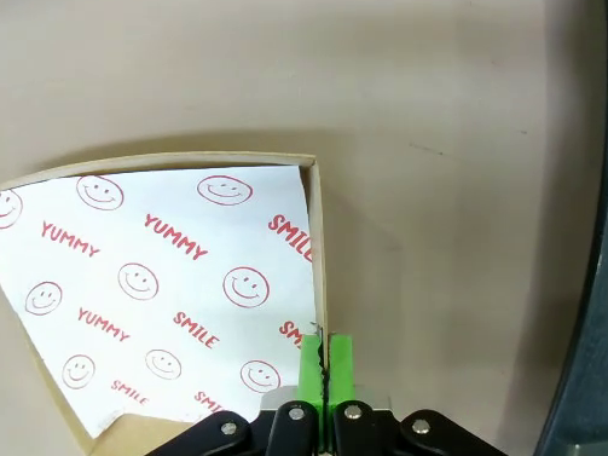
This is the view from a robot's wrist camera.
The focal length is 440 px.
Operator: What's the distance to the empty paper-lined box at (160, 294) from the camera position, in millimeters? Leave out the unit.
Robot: 164
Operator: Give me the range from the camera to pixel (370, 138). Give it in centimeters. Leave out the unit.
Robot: 13.7
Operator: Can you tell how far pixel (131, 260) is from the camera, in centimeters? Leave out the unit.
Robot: 15.6
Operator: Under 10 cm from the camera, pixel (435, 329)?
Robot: Nope
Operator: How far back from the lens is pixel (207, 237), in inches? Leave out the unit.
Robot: 5.8
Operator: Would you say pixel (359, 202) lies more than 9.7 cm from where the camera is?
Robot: Yep
